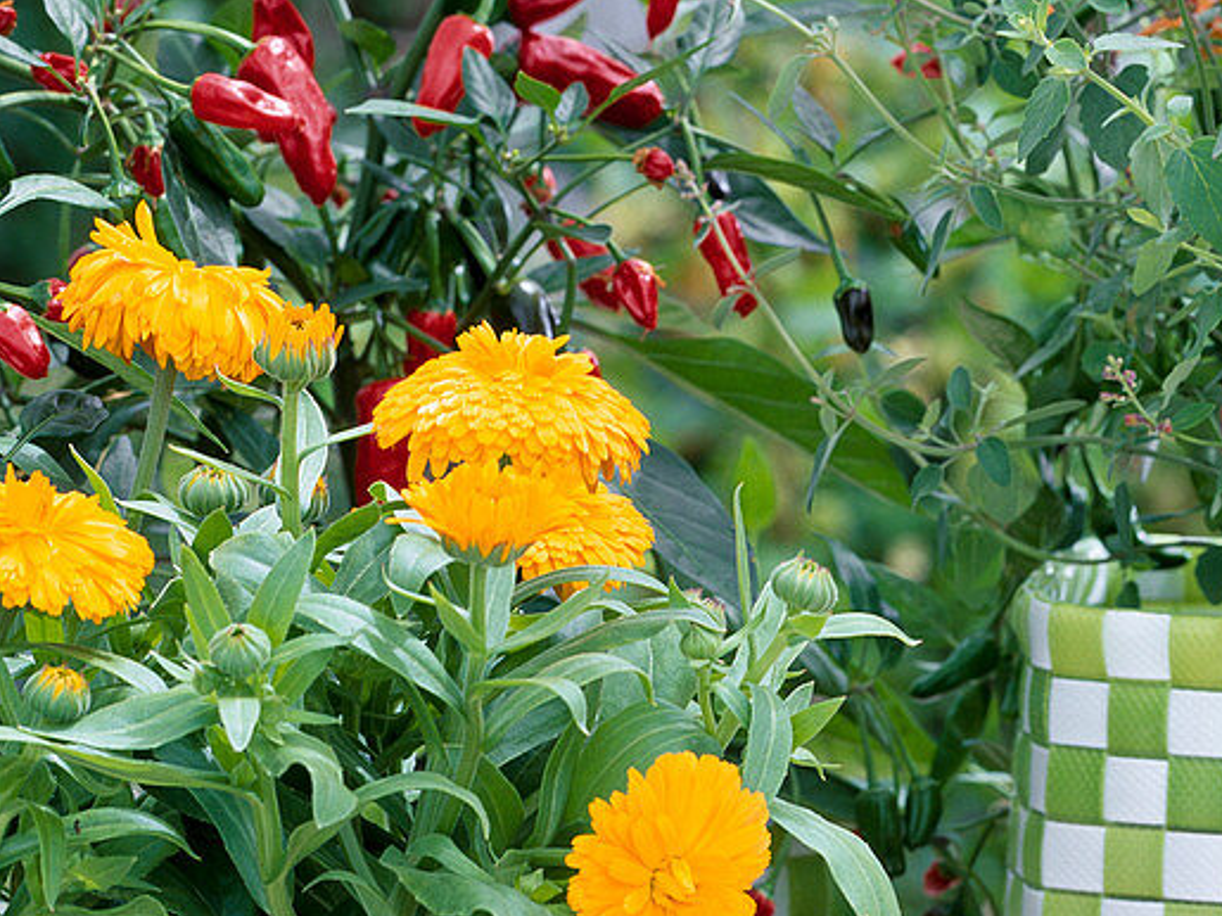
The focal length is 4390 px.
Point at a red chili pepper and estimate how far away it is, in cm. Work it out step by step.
Position in the image: (307, 115)
Endpoints: (271, 39), (328, 198)
Span in the image = sqrt((328 - 271)^2 + (198 - 39)^2) = 169 px
Actual span: about 4.7 cm
Distance from the camera = focal length * actual span / span in the image = 4390 * 4.7 / 169 = 122.1 cm
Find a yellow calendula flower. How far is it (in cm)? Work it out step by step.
Position in the image: (513, 411)
Endpoints: (383, 395), (646, 425)
Span in the image = sqrt((646 - 383)^2 + (425 - 395)^2) = 265 px
Actual span: about 6.2 cm
Distance from the camera = focal length * actual span / span in the image = 4390 * 6.2 / 265 = 102.7 cm
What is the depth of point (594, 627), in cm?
105.4
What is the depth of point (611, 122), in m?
1.297
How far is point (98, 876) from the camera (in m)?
1.010
